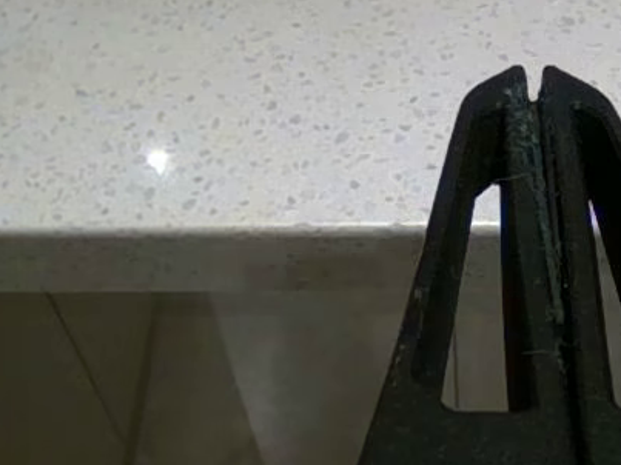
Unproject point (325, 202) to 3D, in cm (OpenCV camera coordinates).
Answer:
(0.6, -1.0, 32.3)

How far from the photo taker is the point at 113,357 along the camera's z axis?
1.08m

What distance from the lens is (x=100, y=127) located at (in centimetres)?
35.0

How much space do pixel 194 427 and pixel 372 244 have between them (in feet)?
3.13

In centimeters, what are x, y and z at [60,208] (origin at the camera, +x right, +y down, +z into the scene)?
(-7.7, -0.8, 33.1)

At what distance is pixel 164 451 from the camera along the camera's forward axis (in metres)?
1.22

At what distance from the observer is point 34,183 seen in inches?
13.29

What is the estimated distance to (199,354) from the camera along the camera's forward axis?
1.29 metres

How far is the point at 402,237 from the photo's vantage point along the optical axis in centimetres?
31.5

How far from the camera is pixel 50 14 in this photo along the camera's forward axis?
0.39 meters

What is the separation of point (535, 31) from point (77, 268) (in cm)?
18.2

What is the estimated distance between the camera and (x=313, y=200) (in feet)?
1.06

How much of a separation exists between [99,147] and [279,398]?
929 mm

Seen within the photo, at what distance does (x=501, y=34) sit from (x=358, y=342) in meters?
0.93

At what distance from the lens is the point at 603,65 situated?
352 mm

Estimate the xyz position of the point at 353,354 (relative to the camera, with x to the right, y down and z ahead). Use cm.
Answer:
(5.8, 15.2, 126.7)

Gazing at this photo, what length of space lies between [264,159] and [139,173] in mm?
40

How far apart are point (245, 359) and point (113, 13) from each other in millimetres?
928
